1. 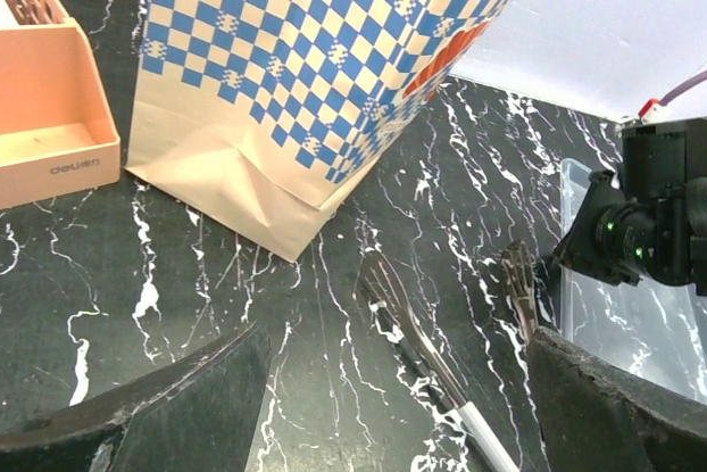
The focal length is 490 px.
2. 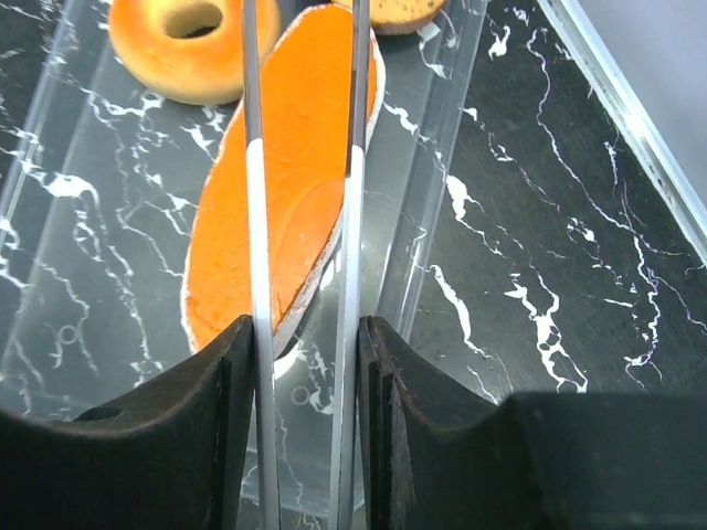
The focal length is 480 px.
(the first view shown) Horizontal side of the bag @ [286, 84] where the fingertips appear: right
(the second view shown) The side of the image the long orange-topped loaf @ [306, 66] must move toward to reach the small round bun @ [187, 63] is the left.
